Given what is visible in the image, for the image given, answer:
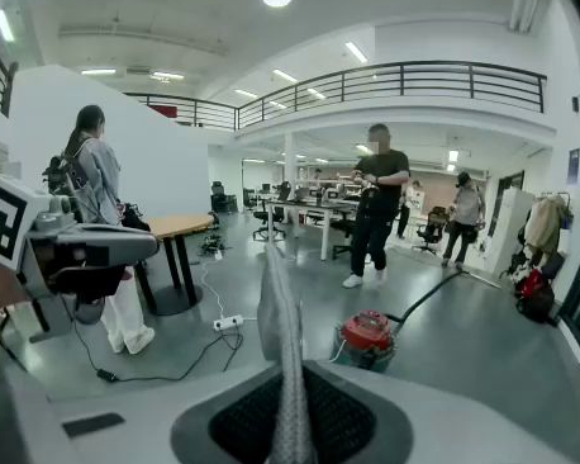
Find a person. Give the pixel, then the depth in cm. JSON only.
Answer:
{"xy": [376, 217], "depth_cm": 175.0}

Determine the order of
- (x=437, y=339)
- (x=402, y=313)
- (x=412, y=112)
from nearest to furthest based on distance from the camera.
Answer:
1. (x=437, y=339)
2. (x=402, y=313)
3. (x=412, y=112)

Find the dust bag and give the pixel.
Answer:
(286,377)

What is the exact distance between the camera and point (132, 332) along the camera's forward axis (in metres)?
0.967

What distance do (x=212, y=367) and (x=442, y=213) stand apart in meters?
4.879

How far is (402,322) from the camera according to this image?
134.8cm

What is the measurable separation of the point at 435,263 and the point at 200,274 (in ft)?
11.998

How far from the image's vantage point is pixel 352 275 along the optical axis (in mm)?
2030

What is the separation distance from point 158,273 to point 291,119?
4520mm

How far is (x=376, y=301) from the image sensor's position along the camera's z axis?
1705mm

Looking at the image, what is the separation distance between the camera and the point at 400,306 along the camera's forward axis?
5.276ft

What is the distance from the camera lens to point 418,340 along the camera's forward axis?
1.144 meters

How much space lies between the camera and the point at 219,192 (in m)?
6.950

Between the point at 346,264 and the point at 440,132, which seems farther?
the point at 440,132

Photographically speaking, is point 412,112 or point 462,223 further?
point 412,112

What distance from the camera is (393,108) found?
314.8 cm

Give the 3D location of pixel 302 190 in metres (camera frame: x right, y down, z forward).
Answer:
(0.198, -0.689, 3.197)

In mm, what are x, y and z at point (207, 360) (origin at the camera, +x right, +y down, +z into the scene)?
(-556, 818, 1011)

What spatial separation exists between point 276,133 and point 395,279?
480.0cm
